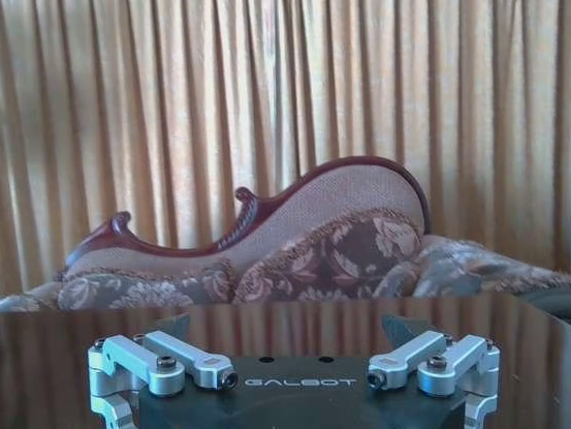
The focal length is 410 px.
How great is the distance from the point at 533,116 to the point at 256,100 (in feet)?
5.09

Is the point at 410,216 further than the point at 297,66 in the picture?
No

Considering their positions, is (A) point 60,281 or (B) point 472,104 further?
(B) point 472,104

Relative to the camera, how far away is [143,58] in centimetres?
227.0

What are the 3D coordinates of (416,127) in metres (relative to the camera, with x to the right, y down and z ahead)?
(0.736, -0.488, 2.321)

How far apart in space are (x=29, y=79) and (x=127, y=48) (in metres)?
0.60

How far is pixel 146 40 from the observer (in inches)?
88.74

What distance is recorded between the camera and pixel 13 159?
230.8cm

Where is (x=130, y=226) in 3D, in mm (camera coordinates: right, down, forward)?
(-904, 72, 2314)

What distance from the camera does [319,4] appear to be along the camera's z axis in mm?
2280

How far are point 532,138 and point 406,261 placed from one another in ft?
4.58

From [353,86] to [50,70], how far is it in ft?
5.71

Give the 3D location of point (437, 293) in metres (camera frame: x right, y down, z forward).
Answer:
(0.379, 0.197, 1.019)

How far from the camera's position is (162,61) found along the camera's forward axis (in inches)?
89.57

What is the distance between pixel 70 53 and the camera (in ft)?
7.43

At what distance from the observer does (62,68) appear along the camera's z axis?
2272 mm

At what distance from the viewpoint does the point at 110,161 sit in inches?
92.08

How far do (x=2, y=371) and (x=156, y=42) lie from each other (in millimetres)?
2202

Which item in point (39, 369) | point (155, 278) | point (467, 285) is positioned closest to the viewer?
point (39, 369)

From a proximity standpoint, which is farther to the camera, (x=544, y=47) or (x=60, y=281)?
(x=544, y=47)

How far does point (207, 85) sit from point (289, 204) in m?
0.95

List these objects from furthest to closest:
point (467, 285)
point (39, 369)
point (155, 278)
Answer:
1. point (155, 278)
2. point (467, 285)
3. point (39, 369)

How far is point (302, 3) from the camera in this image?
7.467 ft
